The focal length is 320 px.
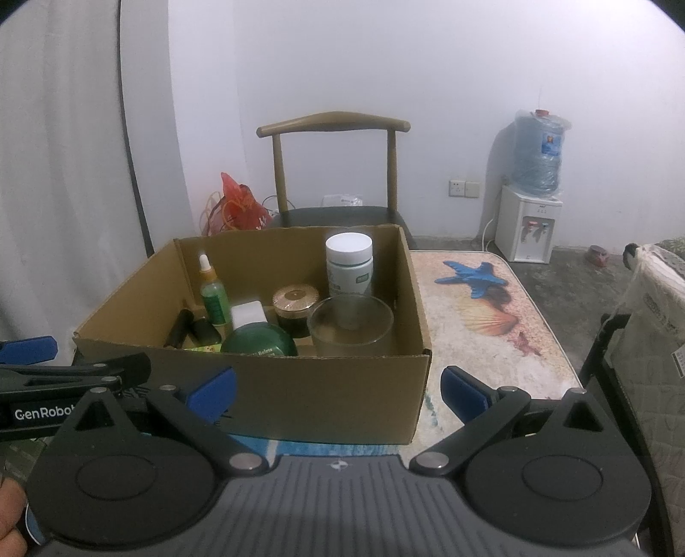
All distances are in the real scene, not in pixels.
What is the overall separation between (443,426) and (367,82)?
1.628 metres

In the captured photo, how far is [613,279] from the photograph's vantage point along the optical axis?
137.2 cm

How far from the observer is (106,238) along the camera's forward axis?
1119 millimetres

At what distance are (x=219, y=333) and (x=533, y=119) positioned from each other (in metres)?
1.609

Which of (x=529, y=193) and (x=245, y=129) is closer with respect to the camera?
(x=529, y=193)

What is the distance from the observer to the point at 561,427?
0.060 m

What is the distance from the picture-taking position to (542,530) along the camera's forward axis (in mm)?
32

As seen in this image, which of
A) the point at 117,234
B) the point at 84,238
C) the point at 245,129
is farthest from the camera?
the point at 245,129

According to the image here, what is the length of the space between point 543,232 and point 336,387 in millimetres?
1645

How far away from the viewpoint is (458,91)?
132.8cm

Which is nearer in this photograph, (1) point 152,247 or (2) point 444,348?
(2) point 444,348

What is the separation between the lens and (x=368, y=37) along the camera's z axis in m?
1.240

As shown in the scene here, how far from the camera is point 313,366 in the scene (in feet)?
0.670

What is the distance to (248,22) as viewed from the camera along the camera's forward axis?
1.223 metres

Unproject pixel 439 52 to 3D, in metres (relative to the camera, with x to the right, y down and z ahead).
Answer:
(0.504, -1.203, 1.224)

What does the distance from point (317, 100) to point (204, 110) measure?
59.3 centimetres

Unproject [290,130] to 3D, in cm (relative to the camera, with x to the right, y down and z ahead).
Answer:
(-15.1, -49.9, 89.6)

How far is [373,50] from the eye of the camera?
127.6 centimetres

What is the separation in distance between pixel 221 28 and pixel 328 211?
1.236 meters

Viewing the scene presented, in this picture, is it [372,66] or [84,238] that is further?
[372,66]

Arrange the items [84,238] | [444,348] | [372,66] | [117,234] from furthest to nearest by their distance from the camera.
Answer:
1. [372,66]
2. [117,234]
3. [84,238]
4. [444,348]

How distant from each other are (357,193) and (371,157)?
0.222m

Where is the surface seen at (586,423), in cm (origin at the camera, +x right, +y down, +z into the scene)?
(7.0, 3.7, 6.5)
